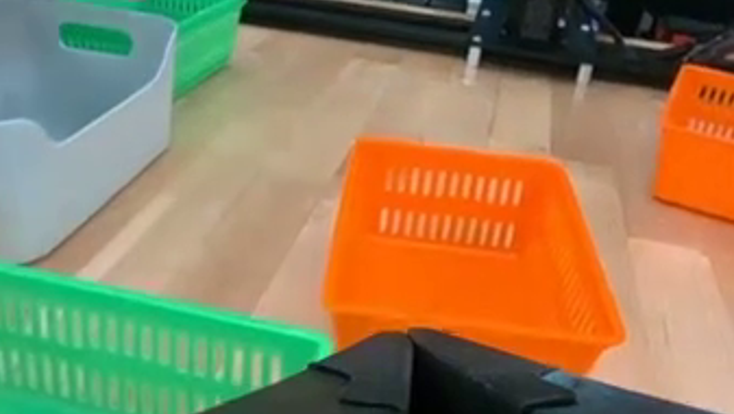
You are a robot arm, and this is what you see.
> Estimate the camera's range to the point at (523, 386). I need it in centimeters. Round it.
7 cm
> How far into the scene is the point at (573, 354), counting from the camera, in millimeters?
265 mm
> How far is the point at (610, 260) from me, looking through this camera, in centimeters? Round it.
42 cm
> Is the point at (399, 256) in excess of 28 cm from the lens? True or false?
true
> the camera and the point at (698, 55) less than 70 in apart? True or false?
true
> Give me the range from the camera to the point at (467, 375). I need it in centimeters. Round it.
7 cm
